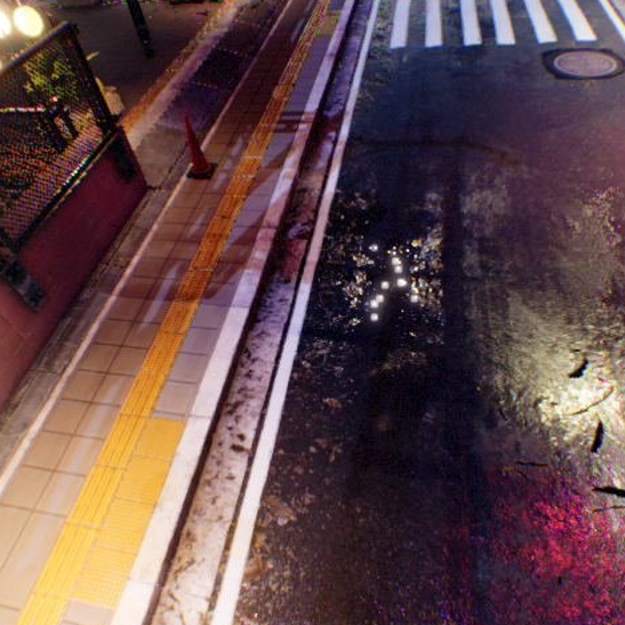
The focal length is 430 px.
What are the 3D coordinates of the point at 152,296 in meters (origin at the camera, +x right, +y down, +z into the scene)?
(-1.91, -0.18, 5.03)

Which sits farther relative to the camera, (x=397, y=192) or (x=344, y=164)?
(x=344, y=164)

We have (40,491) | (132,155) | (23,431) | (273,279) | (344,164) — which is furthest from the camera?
(344,164)

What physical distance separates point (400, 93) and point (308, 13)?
4.59m

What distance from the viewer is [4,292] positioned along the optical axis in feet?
13.3

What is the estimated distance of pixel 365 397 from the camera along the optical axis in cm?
418

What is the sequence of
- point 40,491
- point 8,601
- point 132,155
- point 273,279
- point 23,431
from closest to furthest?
point 8,601, point 40,491, point 23,431, point 273,279, point 132,155

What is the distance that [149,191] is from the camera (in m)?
6.39

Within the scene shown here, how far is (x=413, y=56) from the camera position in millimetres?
9303

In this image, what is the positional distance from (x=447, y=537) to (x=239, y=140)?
649cm

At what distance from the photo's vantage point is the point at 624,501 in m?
3.41

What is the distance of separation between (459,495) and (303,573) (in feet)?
4.69

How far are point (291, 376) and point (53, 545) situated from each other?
2484 mm

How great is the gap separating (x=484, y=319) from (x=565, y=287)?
1.06 meters

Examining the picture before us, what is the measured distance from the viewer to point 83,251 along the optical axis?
5094 millimetres

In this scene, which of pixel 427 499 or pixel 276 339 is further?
pixel 276 339

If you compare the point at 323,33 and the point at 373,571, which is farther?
the point at 323,33

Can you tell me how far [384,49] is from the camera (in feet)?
31.7

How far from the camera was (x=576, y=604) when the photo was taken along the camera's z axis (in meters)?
2.98

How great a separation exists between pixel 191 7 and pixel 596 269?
39.0 feet

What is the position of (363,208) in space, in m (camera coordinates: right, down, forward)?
(0.70, -1.45, 6.13)

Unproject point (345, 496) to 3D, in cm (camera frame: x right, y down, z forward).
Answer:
(28, 158, 358)

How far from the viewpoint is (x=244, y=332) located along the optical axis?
466 cm
